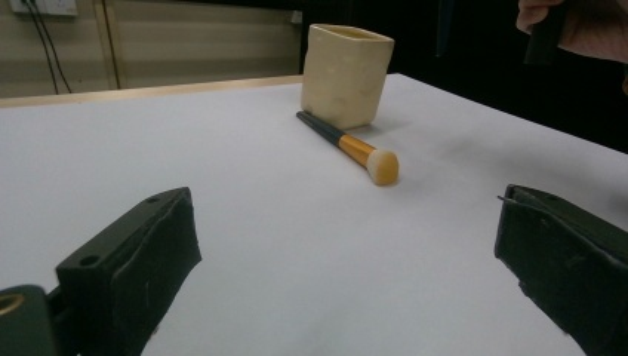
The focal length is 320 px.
Prompt: How wide is the cup, for grasping purposes, in centimetres? Answer in JSON.
Response: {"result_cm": 9.9}

Prompt: Let me check the distance from the brush seen at (378, 159) to the cup seen at (350, 51). Report lengths in centimetres. Answer in JSON.
Response: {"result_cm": 12.5}

Prompt: How far back from the lens is the cup, in centimetres? Answer in JSON.
Response: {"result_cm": 34.1}

